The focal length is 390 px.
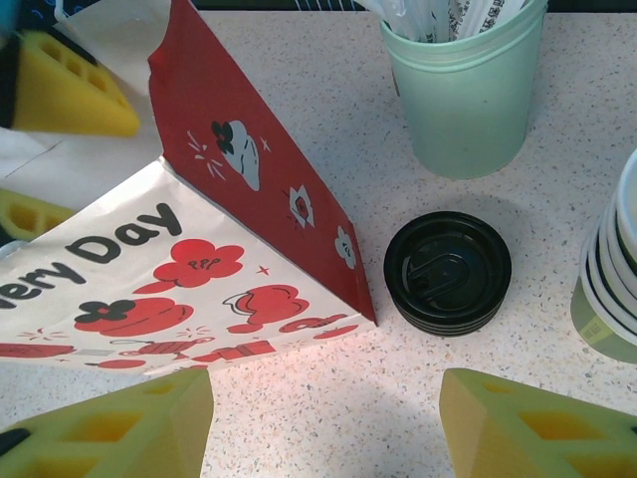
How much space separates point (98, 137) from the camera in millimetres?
247

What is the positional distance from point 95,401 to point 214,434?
0.33 metres

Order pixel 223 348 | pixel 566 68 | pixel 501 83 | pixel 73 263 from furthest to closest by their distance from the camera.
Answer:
pixel 566 68
pixel 223 348
pixel 501 83
pixel 73 263

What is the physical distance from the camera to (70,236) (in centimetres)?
13.5

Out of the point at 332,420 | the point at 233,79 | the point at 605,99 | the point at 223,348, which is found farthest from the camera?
the point at 605,99

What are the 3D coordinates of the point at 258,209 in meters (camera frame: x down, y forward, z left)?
(-0.015, 0.176, 0.028)

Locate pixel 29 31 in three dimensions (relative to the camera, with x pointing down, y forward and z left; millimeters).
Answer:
(-97, 177, 133)

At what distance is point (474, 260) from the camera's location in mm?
296

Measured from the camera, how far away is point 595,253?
0.19m

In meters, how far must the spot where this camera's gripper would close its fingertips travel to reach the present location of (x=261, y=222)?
0.10

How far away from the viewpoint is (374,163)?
412mm

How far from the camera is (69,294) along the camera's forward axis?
0.17m

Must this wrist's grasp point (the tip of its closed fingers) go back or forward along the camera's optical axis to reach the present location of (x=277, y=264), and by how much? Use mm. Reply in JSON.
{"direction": "forward", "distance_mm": 98}

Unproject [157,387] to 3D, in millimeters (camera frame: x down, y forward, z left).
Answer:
(30, 80, 33)

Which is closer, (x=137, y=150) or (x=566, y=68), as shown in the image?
(x=137, y=150)

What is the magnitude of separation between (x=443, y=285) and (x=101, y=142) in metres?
0.26

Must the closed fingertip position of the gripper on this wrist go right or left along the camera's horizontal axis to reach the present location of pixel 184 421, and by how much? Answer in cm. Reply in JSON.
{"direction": "left", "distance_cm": 2.8}

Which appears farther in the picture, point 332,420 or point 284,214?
point 332,420

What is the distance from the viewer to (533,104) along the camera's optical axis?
37.2 centimetres

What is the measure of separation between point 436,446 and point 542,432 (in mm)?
254

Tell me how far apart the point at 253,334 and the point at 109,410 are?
21.8 cm

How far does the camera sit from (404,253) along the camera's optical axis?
0.31 meters

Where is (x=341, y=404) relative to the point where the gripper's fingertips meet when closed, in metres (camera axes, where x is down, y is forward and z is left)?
(0.102, 0.236, -0.017)

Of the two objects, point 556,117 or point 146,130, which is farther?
point 556,117

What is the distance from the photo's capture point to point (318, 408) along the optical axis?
0.33m

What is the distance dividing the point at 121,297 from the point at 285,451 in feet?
0.73

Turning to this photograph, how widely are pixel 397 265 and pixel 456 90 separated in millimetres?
132
